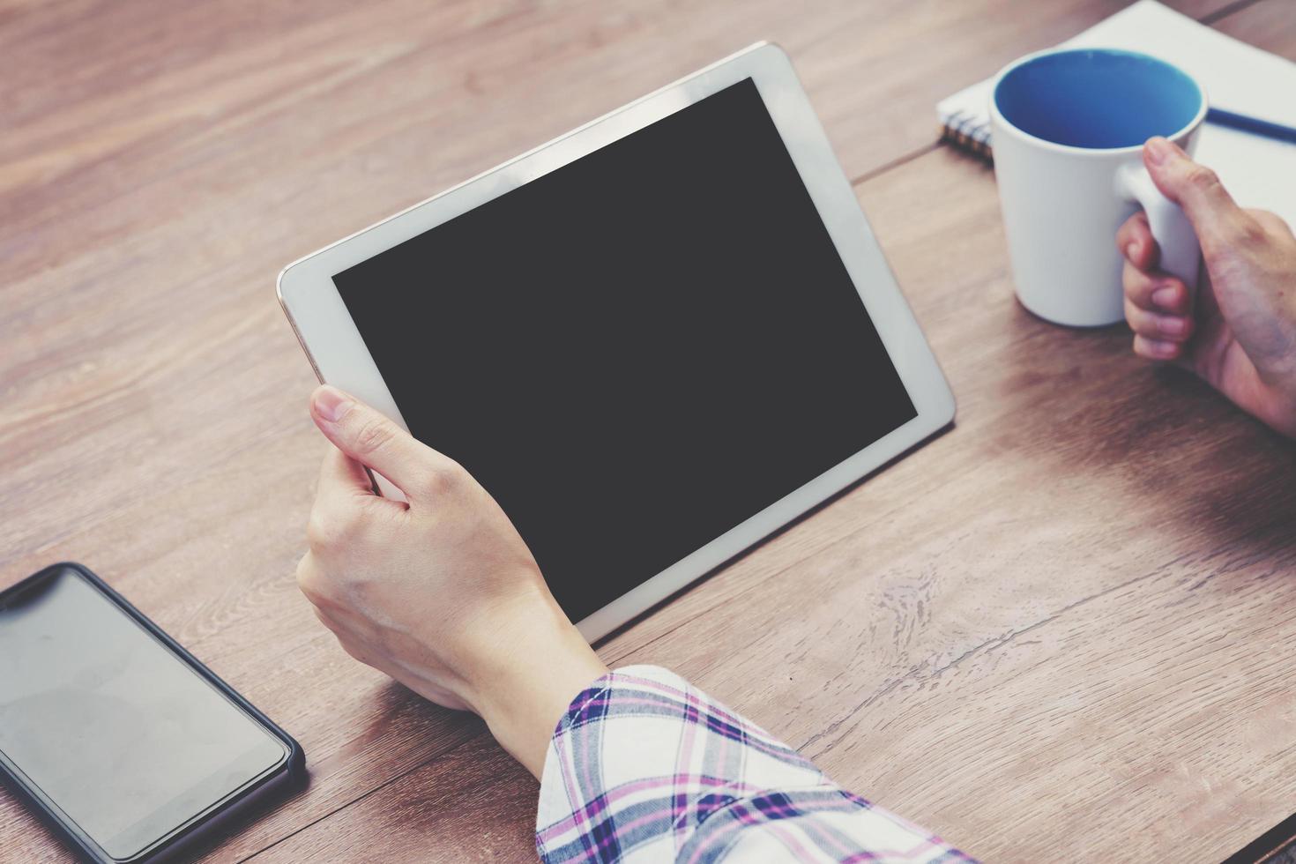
- From where this photo was taken, how far away is the tablet at pixel (636, 334), in inches? No need to be exact.
- 21 inches
- The tablet at pixel (636, 334) — how wide is it in reality, in inches? No need to be exact.
- 7 inches
- Actual length of the coffee mug at pixel (1086, 174), please. Give it in inches. No need to be exact.
- 4 inches
- Not the length, the width: how wide is the coffee mug at pixel (1086, 174), in inches? No need to be exact.
- 3 inches
